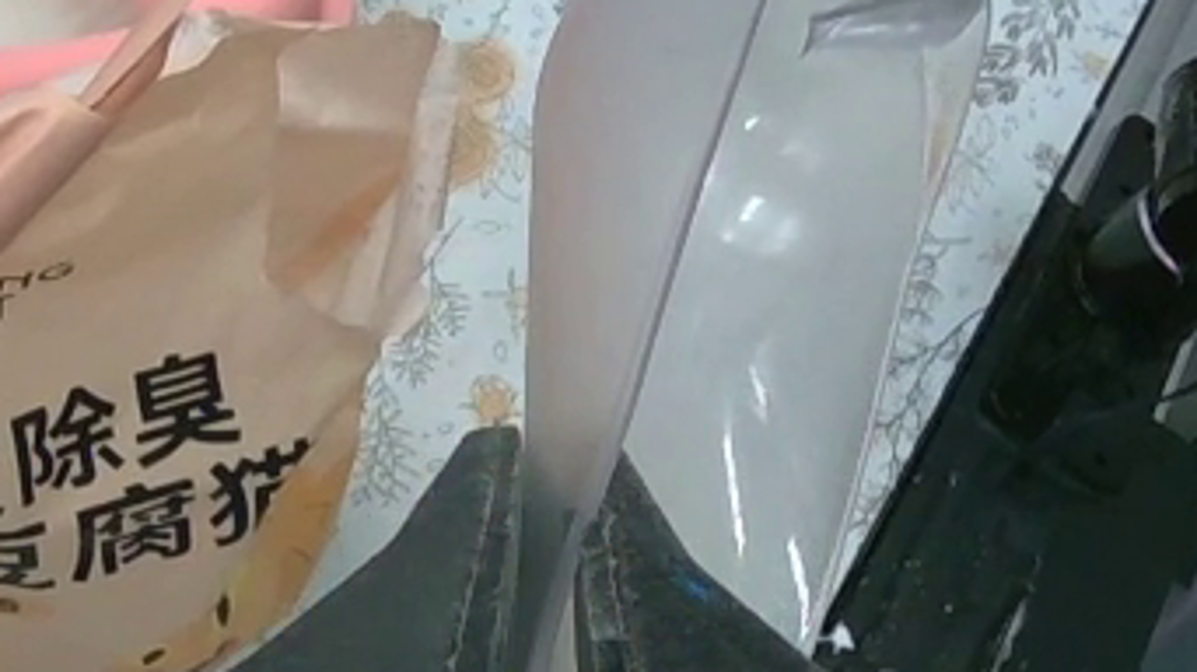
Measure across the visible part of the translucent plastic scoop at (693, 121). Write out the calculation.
Physical size ≈ 4.7 cm
Endpoints: (544, 80), (928, 188)
Size in pixels = sqrt((928 - 544)^2 + (188 - 80)^2) = 399 px
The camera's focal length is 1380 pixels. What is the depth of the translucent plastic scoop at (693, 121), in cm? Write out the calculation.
Depth = focal length * physical size / size in pixels = 1380 * 4.7 / 399 = 16.3 cm
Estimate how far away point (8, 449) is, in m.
0.276
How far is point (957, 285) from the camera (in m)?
0.615
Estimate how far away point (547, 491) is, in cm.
13.3
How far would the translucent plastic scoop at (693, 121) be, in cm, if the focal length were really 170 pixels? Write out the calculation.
Depth = focal length * physical size / size in pixels = 170 * 4.7 / 399 = 2.0 cm
